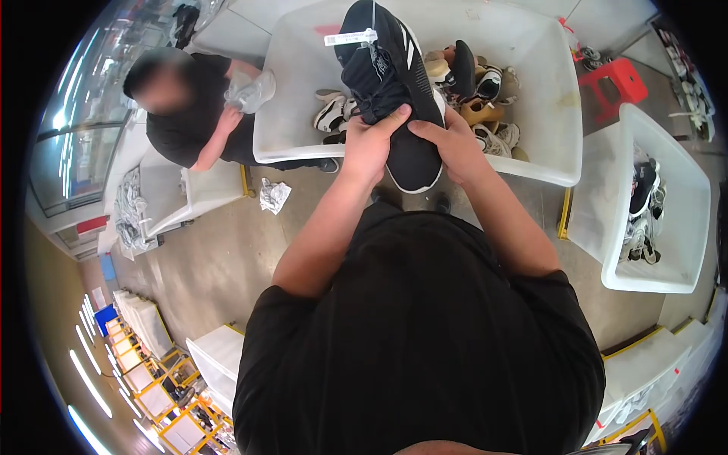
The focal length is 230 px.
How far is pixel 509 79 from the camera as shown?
0.915 m

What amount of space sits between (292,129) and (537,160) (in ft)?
3.996

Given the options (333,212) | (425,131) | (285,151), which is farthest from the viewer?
(285,151)

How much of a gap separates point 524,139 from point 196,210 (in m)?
2.069

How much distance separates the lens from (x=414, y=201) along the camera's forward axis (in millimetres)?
1509

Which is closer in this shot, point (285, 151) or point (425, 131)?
point (425, 131)

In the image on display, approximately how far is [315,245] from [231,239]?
249.3 cm

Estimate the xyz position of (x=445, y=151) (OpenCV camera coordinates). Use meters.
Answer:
(0.086, -0.114, 0.293)

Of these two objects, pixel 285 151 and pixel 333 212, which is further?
pixel 285 151

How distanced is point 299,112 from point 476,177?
3.727 feet

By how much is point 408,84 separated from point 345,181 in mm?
157

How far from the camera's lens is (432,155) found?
1.027 ft

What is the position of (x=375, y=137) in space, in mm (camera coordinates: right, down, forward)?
(-8, -127, 283)

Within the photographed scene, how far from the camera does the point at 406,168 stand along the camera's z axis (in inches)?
12.73

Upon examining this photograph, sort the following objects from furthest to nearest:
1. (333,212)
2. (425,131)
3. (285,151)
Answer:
(285,151) > (333,212) > (425,131)

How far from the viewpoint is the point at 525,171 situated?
0.655 m

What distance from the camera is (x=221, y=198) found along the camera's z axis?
1.429m

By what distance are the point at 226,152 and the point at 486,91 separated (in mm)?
1459

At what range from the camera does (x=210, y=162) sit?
2.825 feet

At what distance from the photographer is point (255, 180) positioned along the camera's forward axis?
1848 mm

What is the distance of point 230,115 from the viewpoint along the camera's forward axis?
0.687 metres

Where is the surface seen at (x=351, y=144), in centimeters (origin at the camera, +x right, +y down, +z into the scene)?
(-4.3, -12.6, 30.4)
